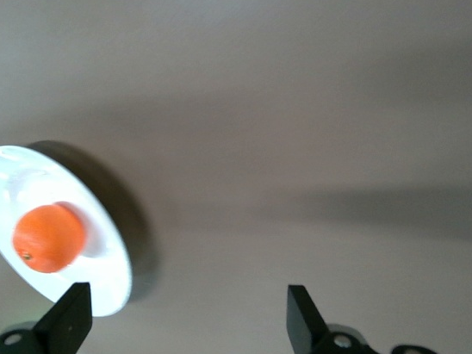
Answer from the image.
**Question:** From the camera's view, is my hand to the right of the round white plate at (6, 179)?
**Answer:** yep

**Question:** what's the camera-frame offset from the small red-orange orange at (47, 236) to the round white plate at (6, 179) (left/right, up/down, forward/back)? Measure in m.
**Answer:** left 0.067, up 0.056 and forward 0.040

